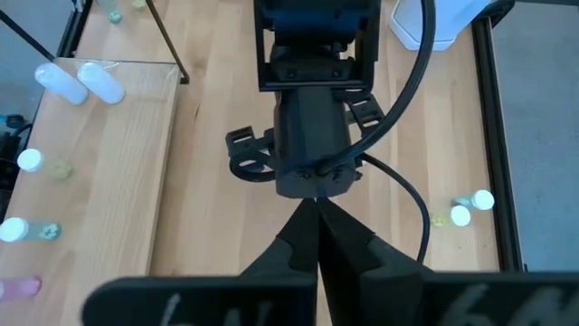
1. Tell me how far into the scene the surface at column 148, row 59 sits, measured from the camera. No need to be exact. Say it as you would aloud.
Fifty-one centimetres
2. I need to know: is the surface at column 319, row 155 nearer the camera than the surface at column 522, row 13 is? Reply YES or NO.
YES
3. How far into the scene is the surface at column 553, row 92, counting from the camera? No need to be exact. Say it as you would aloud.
One hundred forty-six centimetres
